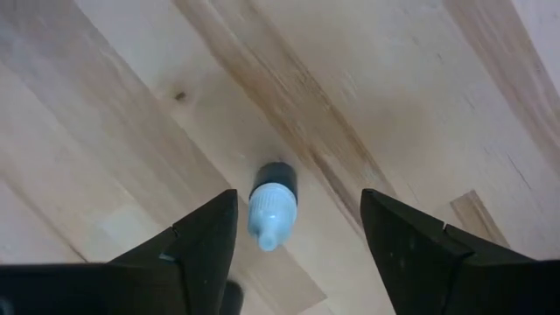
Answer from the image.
Relative move from jaws to the small bottle? [mm]
left 12 / up 8 / back 9

